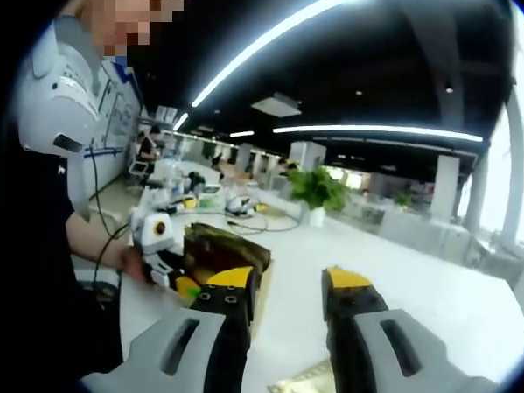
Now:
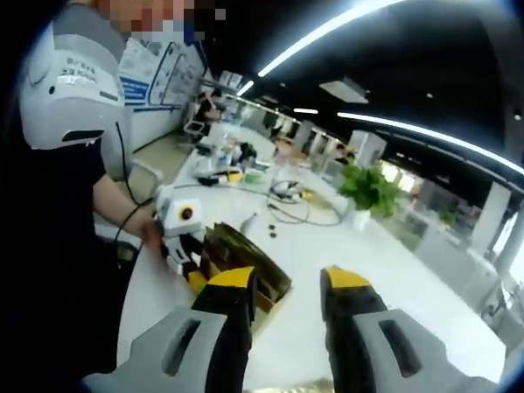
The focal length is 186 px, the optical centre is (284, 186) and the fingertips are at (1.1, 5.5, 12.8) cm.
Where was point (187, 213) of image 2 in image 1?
[161, 227]
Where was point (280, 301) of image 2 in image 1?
[264, 283]
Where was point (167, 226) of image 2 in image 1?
[145, 243]
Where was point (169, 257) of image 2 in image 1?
[153, 272]
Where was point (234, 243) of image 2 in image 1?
[213, 234]
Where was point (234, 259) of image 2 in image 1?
[217, 246]
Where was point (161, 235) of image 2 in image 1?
[140, 254]
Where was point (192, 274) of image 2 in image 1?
[180, 279]
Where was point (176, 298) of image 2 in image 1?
[166, 311]
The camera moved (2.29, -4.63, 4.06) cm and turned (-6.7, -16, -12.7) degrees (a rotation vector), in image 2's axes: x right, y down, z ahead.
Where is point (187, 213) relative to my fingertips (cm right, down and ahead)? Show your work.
In image 1: (161, 227)
Lens distortion: too large to triangulate
Depth ≈ 27.1 cm
Right of the camera ≈ -15.8 cm
Down from the camera ≈ 4.4 cm
Offset = (right, down, depth) − fingertips = (-15.8, 4.4, 27.1) − (1.1, 5.5, 12.8) = (-16.9, -1.1, 14.3) cm
Would closing now pinch that exact spot? no
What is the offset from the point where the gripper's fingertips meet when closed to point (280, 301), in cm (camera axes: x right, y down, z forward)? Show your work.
In image 1: (264, 283)
Lens distortion: too large to triangulate
Depth ≈ 16.5 cm
Right of the camera ≈ -0.5 cm
Down from the camera ≈ 11.9 cm
Offset = (right, down, depth) − fingertips = (-0.5, 11.9, 16.5) − (1.1, 5.5, 12.8) = (-1.6, 6.4, 3.7) cm
Would closing now pinch that exact spot? no
